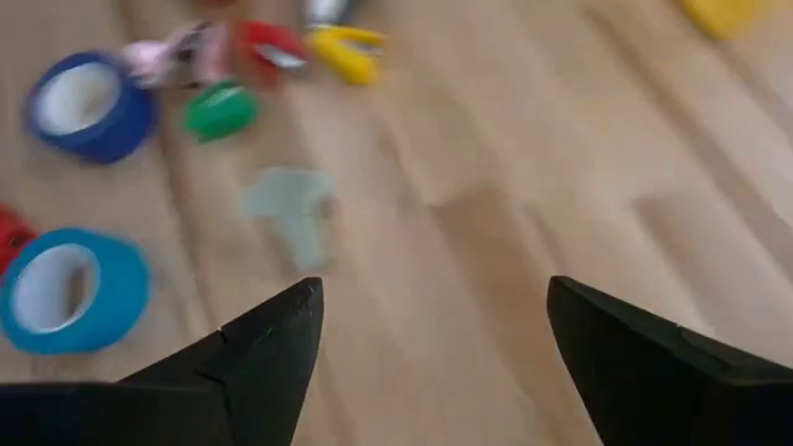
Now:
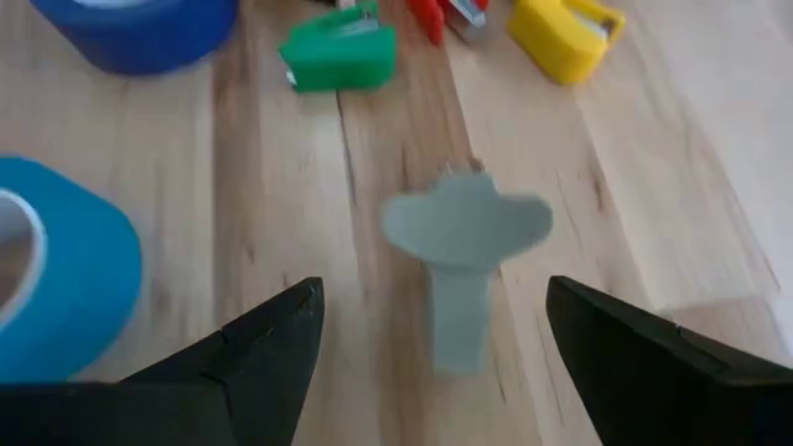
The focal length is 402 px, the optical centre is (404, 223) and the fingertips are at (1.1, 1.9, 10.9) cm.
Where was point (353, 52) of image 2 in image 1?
[223, 113]
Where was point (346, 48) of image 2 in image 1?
[218, 112]
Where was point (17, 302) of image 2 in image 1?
[81, 310]
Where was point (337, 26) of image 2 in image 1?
[210, 99]
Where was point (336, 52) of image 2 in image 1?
[213, 116]
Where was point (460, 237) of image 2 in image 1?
[279, 202]
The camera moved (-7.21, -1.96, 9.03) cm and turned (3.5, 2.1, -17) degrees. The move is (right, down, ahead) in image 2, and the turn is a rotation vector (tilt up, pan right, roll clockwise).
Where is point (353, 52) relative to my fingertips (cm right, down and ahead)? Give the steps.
Match in image 1: (223, 113)
Lens distortion: small
With the camera's turn undone = (223, 113) rotated by (-3.5, -2.1, 17) degrees = (245, 87)
Shift in x = 245 - 353 = -108 px
Pixels from centre = 245 - 404 = -159 px
Depth = (focal length * move right - pixels from centre * move ahead) / shift = (402 * (-7.21) - (-159) * 9.03) / (-108) = (-2898.42 - (-1435.77)) / (-108) = -1462.65 / (-108) = 13.5 cm
Right of the camera = (x - centre x) * depth / focal length = (353 - 404) * 13.5 / 402 = -1.7 cm
Down from the camera = (y - centre y) * depth / focal length = (52 - 223) * 13.5 / 402 = -5.7 cm
From the fingertips = (right, down, depth) - fingertips = (-1.7, -5.7, 13.5) - (1.1, 1.9, 10.9) = (-2.8, -7.6, 2.6) cm
Would the fingertips close on that exact spot? no
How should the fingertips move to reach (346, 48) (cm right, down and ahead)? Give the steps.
Match in image 1: (218, 112)
Lens distortion: small
With the camera's turn undone = (218, 112) rotated by (-3.5, -2.1, 17) degrees = (241, 85)
Shift in x = 241 - 346 = -105 px
Pixels from centre = 241 - 404 = -163 px
Depth = (focal length * move right - pixels from centre * move ahead) / shift = (402 * (-7.21) - (-163) * 9.03) / (-105) = (-2898.42 - (-1471.89)) / (-105) = -1426.53 / (-105) = 13.6 cm
Right of the camera = (x - centre x) * depth / focal length = (346 - 404) * 13.6 / 402 = -2.0 cm
Down from the camera = (y - centre y) * depth / focal length = (48 - 223) * 13.6 / 402 = -5.9 cm
From the fingertips = (right, down, depth) - fingertips = (-2.0, -5.9, 13.6) - (1.1, 1.9, 10.9) = (-3.1, -7.8, 2.7) cm
Would the fingertips close on that exact spot? no
